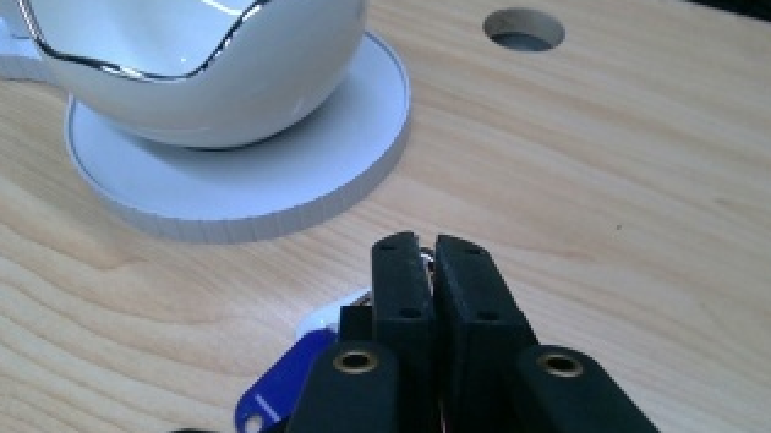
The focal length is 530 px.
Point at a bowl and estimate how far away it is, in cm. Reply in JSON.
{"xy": [231, 55], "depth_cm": 17.6}
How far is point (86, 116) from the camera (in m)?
0.254
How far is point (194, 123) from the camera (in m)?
0.196
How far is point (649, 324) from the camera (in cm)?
20.4
